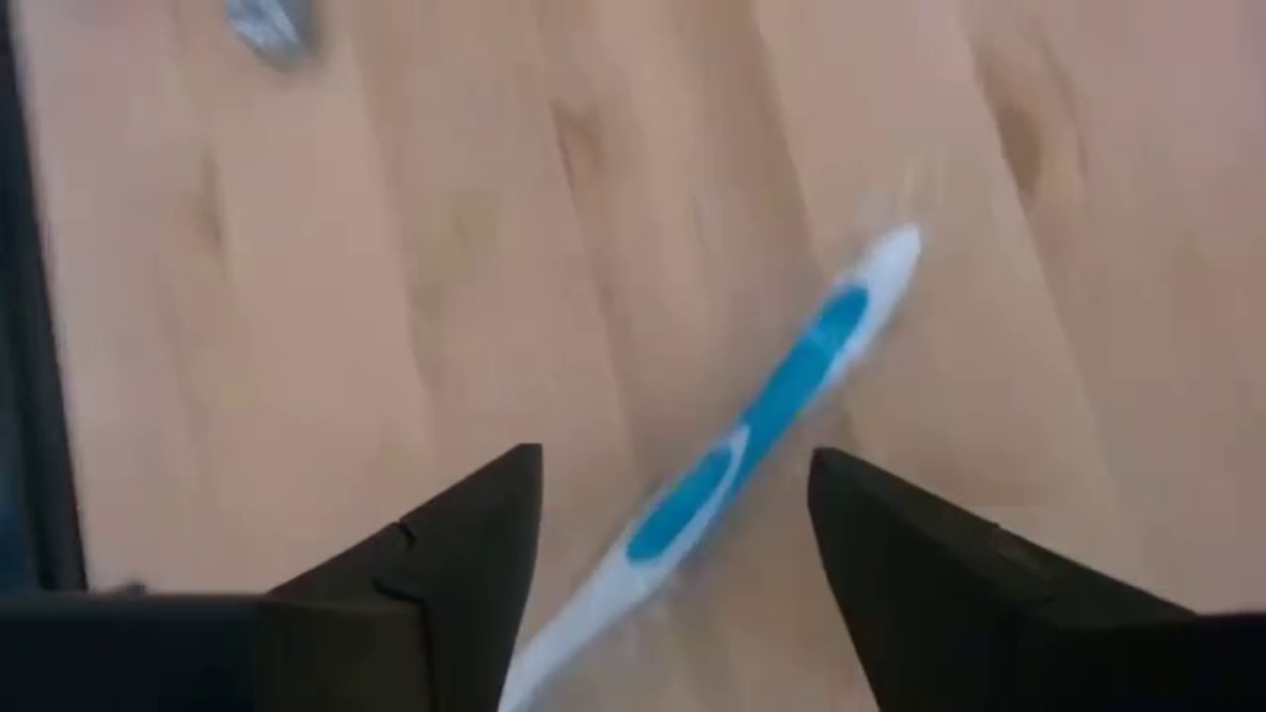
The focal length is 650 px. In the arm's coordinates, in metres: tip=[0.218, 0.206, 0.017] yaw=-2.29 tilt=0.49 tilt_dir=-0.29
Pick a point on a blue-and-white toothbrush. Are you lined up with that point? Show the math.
Blue-and-white toothbrush: at (675, 523)
Where the gripper would land: (700, 461)
Gap right in the picture ~ -0.005 m
Gap up in the picture ~ -0.011 m
Picture right, in the arm's axes = (cos(yaw), sin(yaw)) = (cos(-2.29), sin(-2.29)) = (-0.659, -0.752)
Picture up, in the arm's axes = (-sin(yaw), cos(yaw)) = (0.752, -0.659)
Move = gap right * picture right + gap up * picture up = -0.005 * (-0.659, -0.752) + (-0.011) * (0.752, -0.659) = (-0.005, 0.011) m
New position = tip + move = (0.218, 0.206) + (-0.005, 0.011) = (0.213, 0.217) m
Length of the move = sqrt((-0.005)**2 + 0.011**2) = 0.012 m
Lined up (within 0.02 m)? 0.012 < 0.02, so yes
